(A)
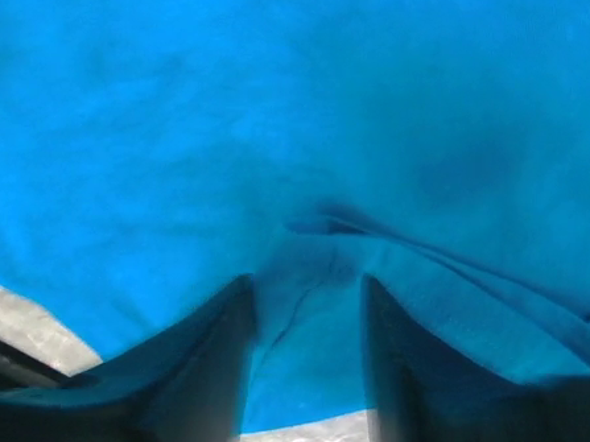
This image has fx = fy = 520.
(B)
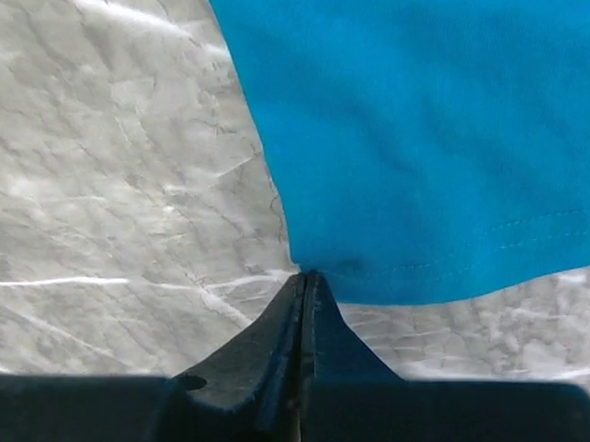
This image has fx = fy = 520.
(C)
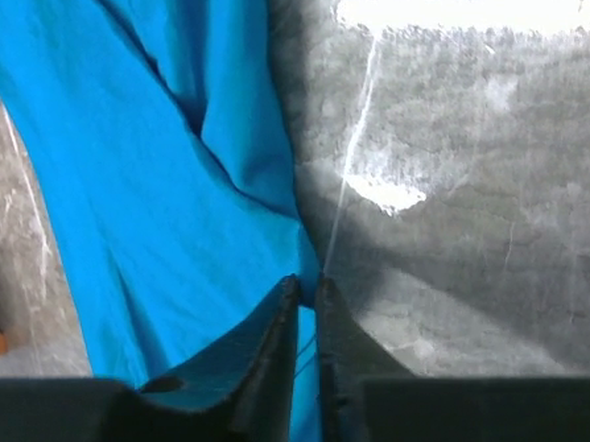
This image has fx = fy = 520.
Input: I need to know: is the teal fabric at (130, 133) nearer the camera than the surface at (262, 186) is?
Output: No.
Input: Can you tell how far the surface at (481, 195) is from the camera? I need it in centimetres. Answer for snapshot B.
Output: The surface at (481, 195) sits 13.3 cm from the camera.
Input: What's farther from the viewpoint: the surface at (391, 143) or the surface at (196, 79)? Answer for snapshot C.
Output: Of the surface at (391, 143) and the surface at (196, 79), the more remote from the camera is the surface at (196, 79).
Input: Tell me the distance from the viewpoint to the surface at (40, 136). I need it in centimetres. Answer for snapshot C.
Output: The surface at (40, 136) is at a depth of 28.4 cm.
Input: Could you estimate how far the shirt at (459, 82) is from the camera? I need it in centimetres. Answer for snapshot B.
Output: The range from the camera to the shirt at (459, 82) is 11.7 cm.
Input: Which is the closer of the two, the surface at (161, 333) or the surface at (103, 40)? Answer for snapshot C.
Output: Between the surface at (161, 333) and the surface at (103, 40), the lens is nearest to the surface at (103, 40).
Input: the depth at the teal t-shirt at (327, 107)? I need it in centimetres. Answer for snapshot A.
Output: Looking through the camera, the teal t-shirt at (327, 107) is about 13.8 cm away.
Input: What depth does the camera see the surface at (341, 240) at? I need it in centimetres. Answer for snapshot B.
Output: From the lens, the surface at (341, 240) is about 14.4 cm away.
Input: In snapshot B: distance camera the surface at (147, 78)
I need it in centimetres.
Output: Relative to the camera, the surface at (147, 78) sits at a depth of 12.2 cm.
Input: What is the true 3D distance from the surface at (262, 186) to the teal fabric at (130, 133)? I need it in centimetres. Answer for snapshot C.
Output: Between the surface at (262, 186) and the teal fabric at (130, 133), the distance is 7.9 cm.
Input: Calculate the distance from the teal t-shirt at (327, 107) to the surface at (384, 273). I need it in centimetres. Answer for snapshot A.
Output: The Euclidean distance from the teal t-shirt at (327, 107) to the surface at (384, 273) measures 5.8 cm.
